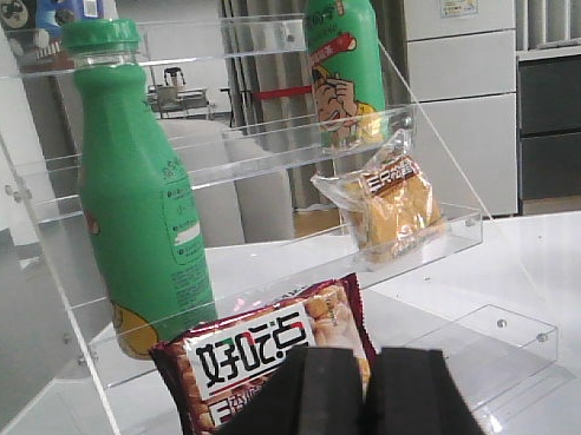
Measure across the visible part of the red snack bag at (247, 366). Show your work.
Actual size ≈ 13.1 cm
Edge pixels: (171, 394), (362, 326)
Size in the image = sqrt((362 - 171)^2 + (394 - 326)^2) = 203 px
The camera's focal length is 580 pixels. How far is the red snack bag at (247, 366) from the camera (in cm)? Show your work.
Distance = focal length * actual size / size in the image = 580 * 13.1 / 203 = 37.4 cm
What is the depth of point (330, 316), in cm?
38.7
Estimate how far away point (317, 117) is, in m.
0.569
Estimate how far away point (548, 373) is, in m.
0.494
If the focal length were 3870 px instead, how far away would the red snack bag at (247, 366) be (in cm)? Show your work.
Distance = focal length * actual size / size in the image = 3870 * 13.1 / 203 = 249.7 cm
